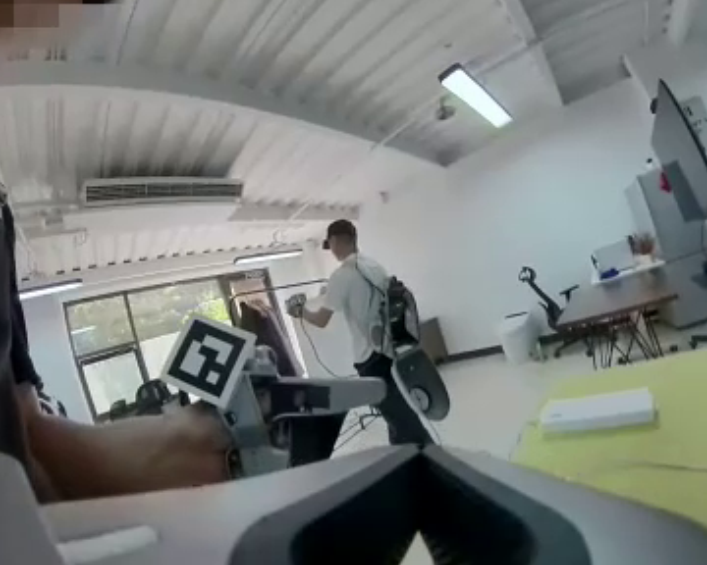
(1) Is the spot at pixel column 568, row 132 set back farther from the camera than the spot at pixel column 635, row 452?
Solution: yes
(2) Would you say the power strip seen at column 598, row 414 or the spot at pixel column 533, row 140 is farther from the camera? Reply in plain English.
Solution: The spot at pixel column 533, row 140 is further.
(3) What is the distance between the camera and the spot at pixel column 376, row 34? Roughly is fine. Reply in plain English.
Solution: Estimated at 6 ft.
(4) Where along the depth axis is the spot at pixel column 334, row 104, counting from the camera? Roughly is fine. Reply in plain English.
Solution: 8 ft or so.
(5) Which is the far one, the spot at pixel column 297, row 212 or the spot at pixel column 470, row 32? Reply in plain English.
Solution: The spot at pixel column 297, row 212 is further.
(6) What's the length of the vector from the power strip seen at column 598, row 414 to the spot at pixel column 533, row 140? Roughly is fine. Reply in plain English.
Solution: About 12 ft, straight-line.
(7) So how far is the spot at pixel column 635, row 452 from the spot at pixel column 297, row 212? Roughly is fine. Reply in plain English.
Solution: I'd say 13 ft.
